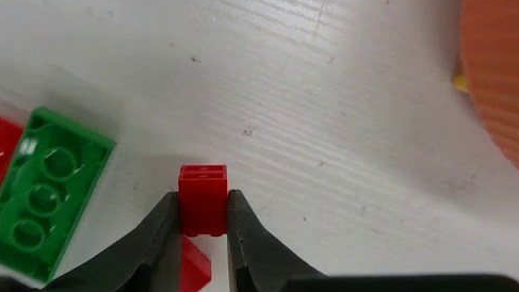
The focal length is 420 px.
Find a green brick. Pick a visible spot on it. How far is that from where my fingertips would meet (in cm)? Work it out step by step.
Where the fingertips would meet: at (205, 200), depth ≈ 14.9 cm
Green brick: at (61, 158), depth ≈ 15.6 cm
Forward = object depth − fingertip depth = 15.6 − 14.9 = 0.7 cm
Right of the fingertips ≈ -5.4 cm
Down from the fingertips ≈ -1.5 cm
Straight-line distance = √(forward² + right² + down²) = √(0.7² + (-5.4)² + (-1.5)²) = 5.6 cm
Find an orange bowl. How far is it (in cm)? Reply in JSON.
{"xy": [511, 3], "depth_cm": 11.2}
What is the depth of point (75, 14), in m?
0.155
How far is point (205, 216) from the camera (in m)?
0.145
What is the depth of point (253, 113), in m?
0.165
